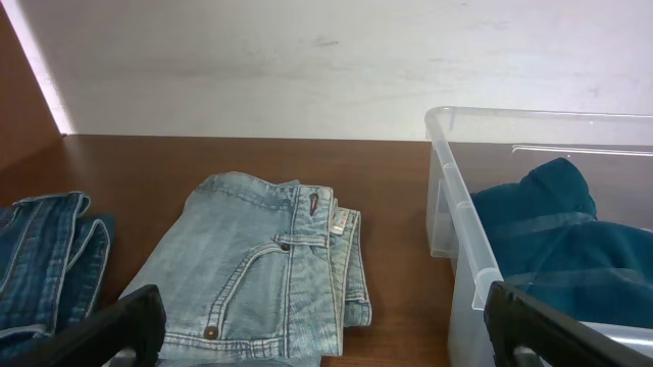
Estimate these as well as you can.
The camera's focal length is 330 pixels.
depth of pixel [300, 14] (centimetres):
53
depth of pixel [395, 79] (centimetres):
57
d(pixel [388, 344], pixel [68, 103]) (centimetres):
72
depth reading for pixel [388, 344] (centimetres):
27
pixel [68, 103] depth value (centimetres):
64
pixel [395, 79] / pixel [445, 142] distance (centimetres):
33
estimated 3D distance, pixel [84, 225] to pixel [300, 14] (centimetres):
43
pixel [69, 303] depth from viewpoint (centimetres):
26
